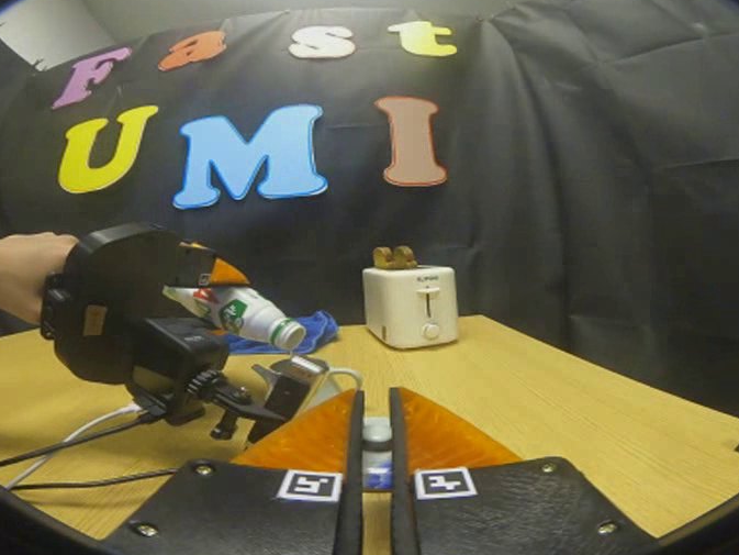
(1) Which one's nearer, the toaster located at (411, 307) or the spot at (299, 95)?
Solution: toaster located at (411, 307)
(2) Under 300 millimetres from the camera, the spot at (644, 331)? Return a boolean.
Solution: False
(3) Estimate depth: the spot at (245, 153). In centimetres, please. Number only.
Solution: 76.2
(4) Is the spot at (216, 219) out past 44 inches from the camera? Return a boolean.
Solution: False
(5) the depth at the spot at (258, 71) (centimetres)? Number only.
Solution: 79.2
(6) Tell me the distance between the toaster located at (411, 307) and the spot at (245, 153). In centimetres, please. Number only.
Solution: 57.6
